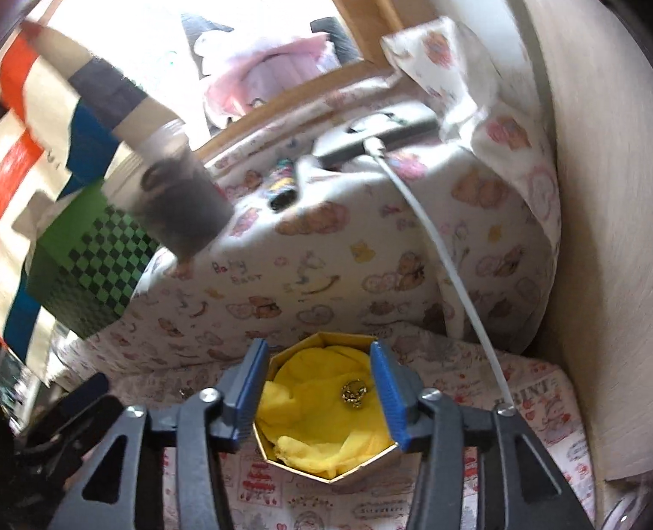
1. Looking at this photo, what's the depth of the surface at x=515, y=306?
0.224 m
2. Work out how far the surface at x=438, y=136 is from the camera's viewpoint.
0.151 m
3. Which has the larger distance to the camera, the surface at x=239, y=390 or the surface at x=145, y=360?
the surface at x=145, y=360
